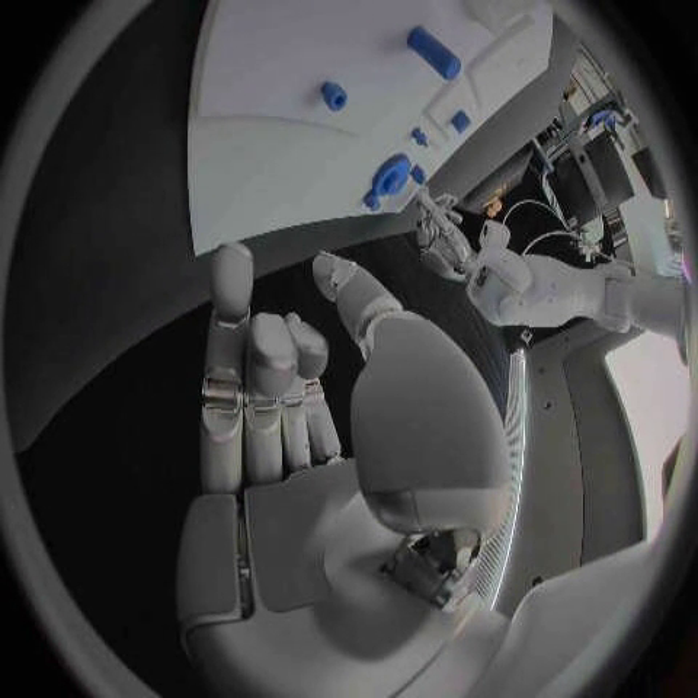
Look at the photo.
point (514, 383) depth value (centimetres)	203.5
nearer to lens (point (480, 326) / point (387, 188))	point (387, 188)
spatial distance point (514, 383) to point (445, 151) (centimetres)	286.1
